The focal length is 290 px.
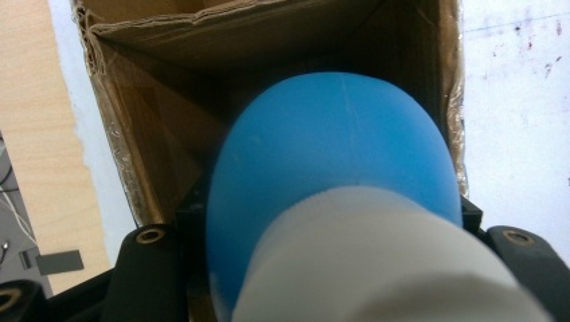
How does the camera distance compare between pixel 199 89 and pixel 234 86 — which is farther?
pixel 234 86

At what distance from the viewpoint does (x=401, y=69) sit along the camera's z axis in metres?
0.11

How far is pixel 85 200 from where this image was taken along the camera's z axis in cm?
28.8

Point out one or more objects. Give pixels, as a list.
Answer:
- blue bottle (330, 153)

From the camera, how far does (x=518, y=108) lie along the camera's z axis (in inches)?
9.59

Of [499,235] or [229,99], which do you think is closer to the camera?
[499,235]

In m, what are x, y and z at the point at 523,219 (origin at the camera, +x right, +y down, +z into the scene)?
(0.217, 0.053, 0.260)

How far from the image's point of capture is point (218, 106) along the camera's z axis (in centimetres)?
20.5

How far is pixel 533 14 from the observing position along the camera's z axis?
23.1 cm

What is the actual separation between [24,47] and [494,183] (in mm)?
440

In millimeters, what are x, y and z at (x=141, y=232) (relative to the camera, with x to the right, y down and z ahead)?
(-40, 20, 81)

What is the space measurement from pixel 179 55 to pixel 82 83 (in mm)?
194

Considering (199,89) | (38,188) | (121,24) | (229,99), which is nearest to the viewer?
(121,24)

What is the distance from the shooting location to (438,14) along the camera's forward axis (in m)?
0.08

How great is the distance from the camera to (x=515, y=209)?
0.26 metres

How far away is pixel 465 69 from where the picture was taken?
245 millimetres

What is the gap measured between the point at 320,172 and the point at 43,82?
1.023 feet
